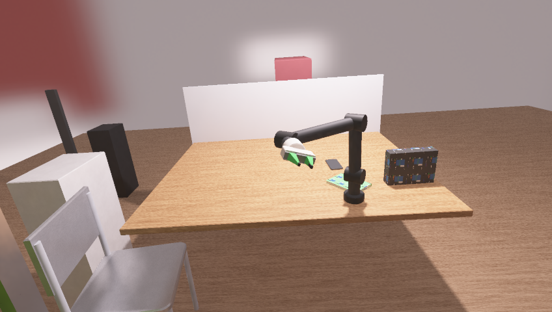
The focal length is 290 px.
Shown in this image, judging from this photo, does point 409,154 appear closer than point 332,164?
Yes

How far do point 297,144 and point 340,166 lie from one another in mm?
714

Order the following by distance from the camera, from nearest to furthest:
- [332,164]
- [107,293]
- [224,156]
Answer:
1. [107,293]
2. [332,164]
3. [224,156]

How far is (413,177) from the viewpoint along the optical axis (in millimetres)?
1351

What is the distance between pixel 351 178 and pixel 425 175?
1.361ft

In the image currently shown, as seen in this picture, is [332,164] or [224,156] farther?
[224,156]

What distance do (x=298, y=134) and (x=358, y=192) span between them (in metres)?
0.40

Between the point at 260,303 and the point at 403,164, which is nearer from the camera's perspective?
the point at 403,164

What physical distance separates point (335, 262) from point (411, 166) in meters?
0.97

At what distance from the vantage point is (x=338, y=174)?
1486 mm

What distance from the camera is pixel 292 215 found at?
3.863ft

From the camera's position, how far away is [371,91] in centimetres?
207.3

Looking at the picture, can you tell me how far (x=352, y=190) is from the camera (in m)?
1.22

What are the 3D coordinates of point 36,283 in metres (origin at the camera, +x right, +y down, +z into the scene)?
(-1.638, 0.876, 1.971)

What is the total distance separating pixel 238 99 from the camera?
6.867 feet

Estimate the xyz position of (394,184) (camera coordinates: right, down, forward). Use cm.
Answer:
(56.0, 13.7, 136.3)

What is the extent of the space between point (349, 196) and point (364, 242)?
43.38 inches

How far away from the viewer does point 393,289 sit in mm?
1734

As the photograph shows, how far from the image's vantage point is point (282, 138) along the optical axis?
3.440ft

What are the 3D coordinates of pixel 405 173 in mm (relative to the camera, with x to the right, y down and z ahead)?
(606, 80, 1343)

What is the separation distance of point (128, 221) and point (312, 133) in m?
0.85

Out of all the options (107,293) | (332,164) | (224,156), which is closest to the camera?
(107,293)

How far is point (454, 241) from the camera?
82.76 inches
